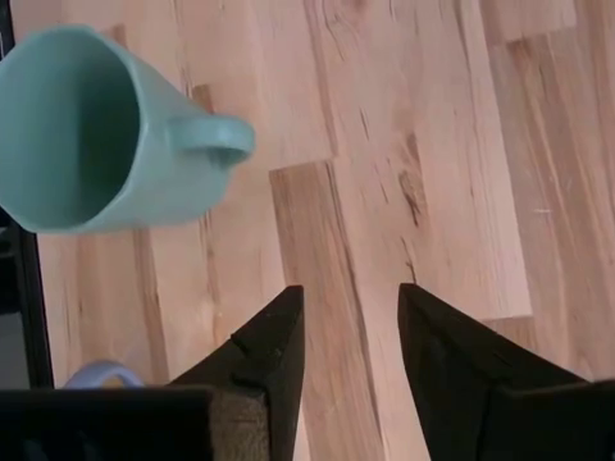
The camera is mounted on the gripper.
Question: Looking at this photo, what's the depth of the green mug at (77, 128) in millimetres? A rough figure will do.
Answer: approx. 225 millimeters

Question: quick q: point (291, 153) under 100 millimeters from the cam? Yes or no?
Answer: no

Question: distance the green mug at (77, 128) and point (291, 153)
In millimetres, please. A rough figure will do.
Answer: approx. 117 millimeters

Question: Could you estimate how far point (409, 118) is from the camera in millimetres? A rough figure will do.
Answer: approx. 231 millimeters

